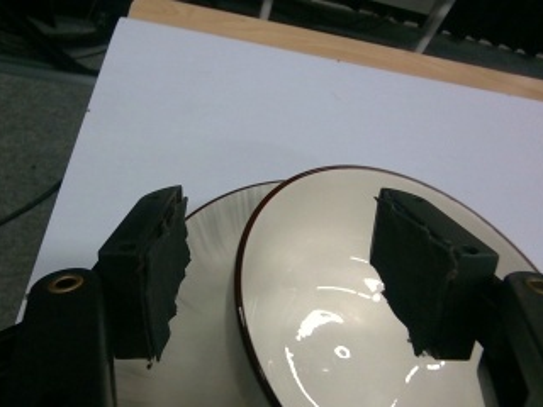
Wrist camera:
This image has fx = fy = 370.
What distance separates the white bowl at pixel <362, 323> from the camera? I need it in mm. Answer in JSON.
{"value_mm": 179}
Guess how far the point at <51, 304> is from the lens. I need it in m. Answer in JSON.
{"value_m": 0.059}
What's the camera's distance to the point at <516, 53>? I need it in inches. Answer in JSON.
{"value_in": 86.5}
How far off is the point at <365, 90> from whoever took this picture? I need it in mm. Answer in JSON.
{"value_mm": 333}
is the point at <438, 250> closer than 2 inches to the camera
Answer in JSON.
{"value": false}
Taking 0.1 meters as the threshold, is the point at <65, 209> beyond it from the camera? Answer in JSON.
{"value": true}
